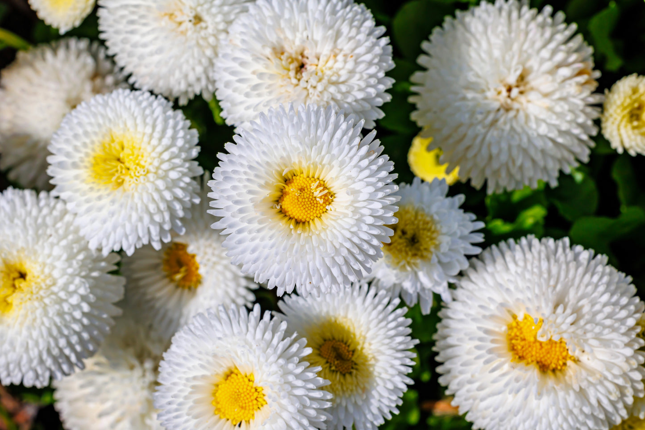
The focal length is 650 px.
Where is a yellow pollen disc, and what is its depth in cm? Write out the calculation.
Pixel: (535, 347)
Endpoints: (508, 327), (565, 366)
Span in the image = sqrt((565 - 508)**2 + (366 - 327)**2) = 69 px
Physical span ~ 1.4 cm
Depth = focal length * physical span / span in the image = 650 * 1.4 / 69 = 13.2 cm
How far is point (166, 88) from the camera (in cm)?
14.7
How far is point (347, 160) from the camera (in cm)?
11.8
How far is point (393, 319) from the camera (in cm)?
13.6
